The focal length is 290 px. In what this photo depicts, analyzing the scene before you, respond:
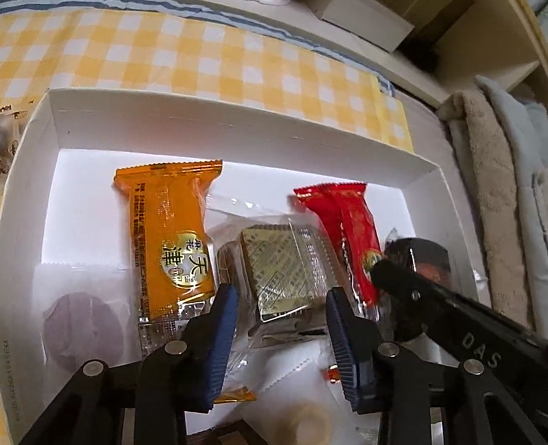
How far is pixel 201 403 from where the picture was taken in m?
0.06

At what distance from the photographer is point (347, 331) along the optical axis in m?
0.09

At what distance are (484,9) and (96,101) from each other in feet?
2.65

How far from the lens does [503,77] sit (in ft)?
1.46

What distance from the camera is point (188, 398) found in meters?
0.06

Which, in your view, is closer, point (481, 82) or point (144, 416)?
point (144, 416)

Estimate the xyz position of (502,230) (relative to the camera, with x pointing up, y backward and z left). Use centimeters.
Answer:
(-1.4, -35.4, -34.4)

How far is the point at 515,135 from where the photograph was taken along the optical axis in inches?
14.77

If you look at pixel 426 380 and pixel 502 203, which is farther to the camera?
pixel 502 203

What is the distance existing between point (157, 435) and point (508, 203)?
50.2 centimetres

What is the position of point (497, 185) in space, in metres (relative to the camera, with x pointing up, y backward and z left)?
(0.059, -0.377, -0.357)

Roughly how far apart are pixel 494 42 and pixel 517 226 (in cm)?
44.5

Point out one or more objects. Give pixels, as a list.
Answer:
- box (234, 117)
- gold-tray pastry (281, 266)

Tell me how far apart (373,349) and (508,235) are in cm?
42.1

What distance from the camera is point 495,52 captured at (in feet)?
1.47

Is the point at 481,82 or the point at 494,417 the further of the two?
the point at 481,82

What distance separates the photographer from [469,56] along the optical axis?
0.51 m

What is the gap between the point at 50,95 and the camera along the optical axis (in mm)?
118
